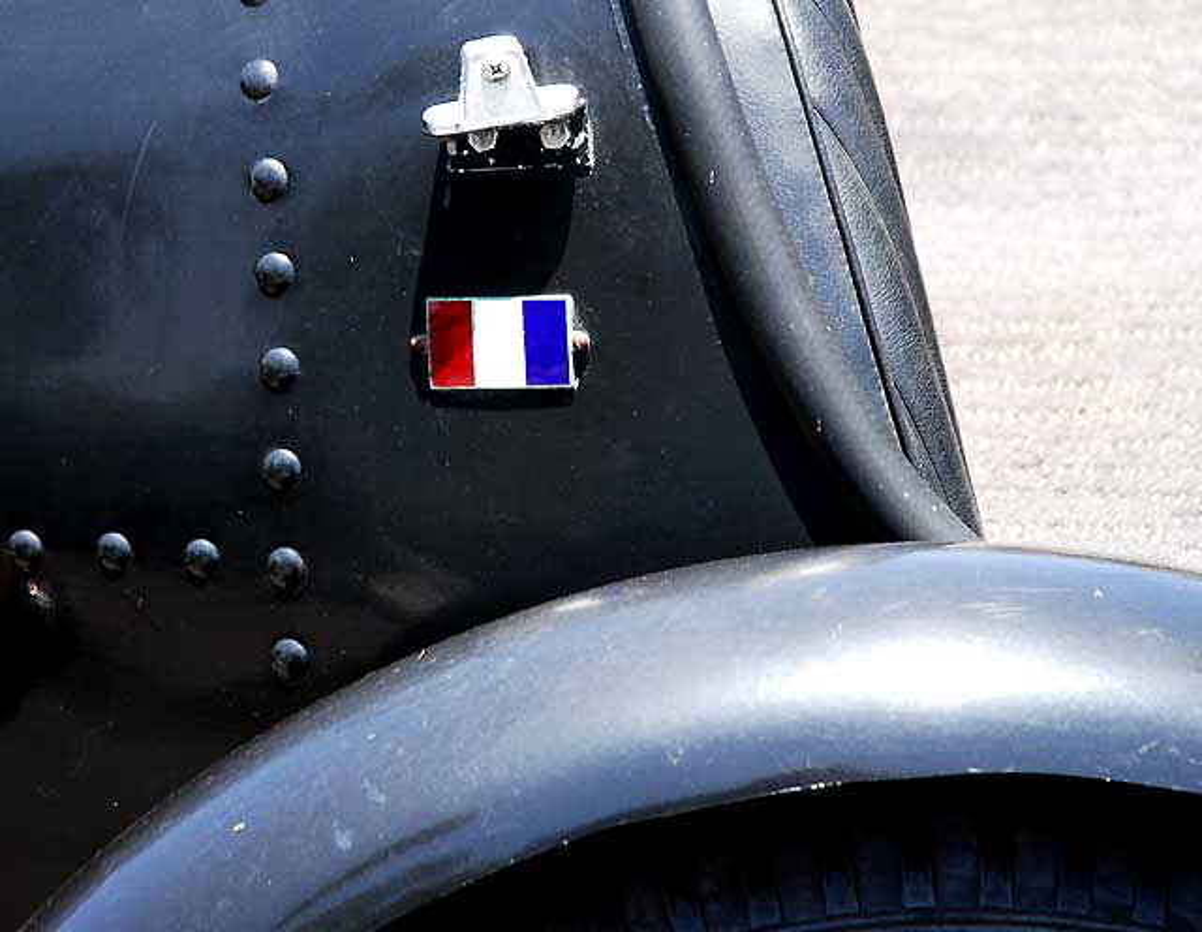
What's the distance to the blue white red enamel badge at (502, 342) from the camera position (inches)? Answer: About 42.5in from the camera.
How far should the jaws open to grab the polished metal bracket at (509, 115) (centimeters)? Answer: Roughly 5.8cm.
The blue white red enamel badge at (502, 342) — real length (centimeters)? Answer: It's about 6.1cm long.
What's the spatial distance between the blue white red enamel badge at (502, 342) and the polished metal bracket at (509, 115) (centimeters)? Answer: 9.0cm or so.
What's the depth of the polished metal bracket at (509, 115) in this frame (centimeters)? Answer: 103.9cm, roughly.
